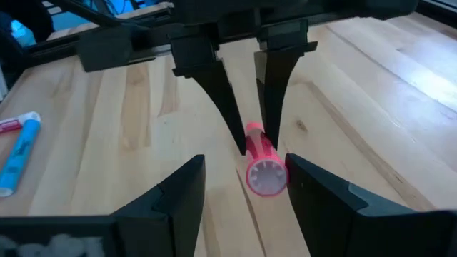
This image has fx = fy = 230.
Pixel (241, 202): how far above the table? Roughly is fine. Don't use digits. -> zero inches
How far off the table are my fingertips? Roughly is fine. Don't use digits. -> four inches
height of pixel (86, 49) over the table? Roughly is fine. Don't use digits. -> six inches
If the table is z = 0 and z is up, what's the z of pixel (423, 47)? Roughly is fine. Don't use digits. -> zero inches
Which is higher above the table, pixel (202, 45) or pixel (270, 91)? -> pixel (202, 45)
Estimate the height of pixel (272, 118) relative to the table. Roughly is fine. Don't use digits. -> three inches
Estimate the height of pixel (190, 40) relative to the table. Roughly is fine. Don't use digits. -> six inches
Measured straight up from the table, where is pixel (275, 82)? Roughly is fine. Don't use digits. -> four inches
